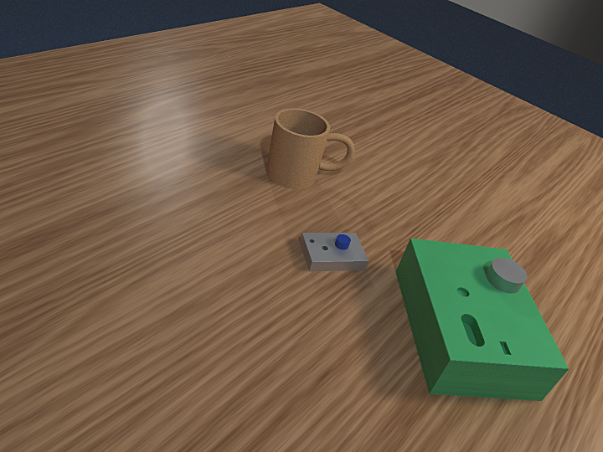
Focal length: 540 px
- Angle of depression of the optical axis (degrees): 39
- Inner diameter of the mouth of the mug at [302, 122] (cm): 6.3
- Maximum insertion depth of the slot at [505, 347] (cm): 0.5
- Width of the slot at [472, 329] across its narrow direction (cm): 1.6
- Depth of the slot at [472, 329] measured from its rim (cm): 1.3
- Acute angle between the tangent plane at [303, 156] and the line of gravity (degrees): 1
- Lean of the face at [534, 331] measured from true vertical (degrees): 90
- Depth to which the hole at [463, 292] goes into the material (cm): 0.4
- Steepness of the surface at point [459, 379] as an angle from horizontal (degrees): 90
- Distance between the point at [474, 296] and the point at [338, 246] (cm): 15.8
